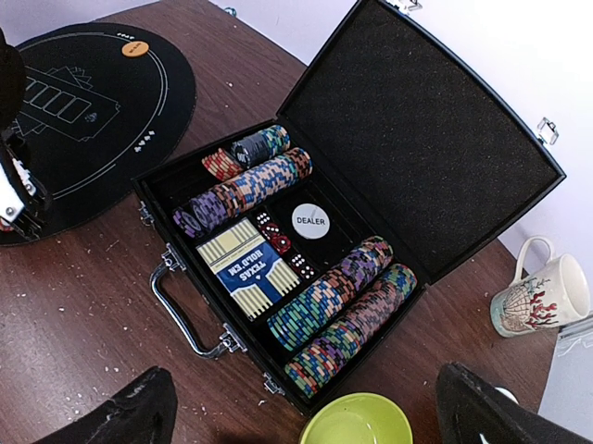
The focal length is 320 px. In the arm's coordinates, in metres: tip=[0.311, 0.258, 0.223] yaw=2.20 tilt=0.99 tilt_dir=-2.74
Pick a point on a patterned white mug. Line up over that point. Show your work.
Patterned white mug: pixel (548, 300)
Spot straight below the gripper: (235, 388)
Offset right in the picture ~ 0.364 m
Offset up in the picture ~ 0.064 m
Picture right, in the arm's axes = (cos(yaw), sin(yaw)) = (cos(2.20), sin(2.20)) = (-0.589, 0.808)
Picture up, in the arm's axes = (-sin(yaw), cos(yaw)) = (-0.808, -0.589)
Move = offset right * picture right + offset up * picture up = 0.364 * (-0.589, 0.808) + 0.064 * (-0.808, -0.589) = (-0.266, 0.256) m
Goal = tip + move = (0.311, 0.258) + (-0.266, 0.256) = (0.045, 0.514) m
Distance to move = sqrt((-0.266)**2 + 0.256**2) = 0.369 m
Lined up before moving (within 0.02 m)? 0.369 >= 0.02, so no
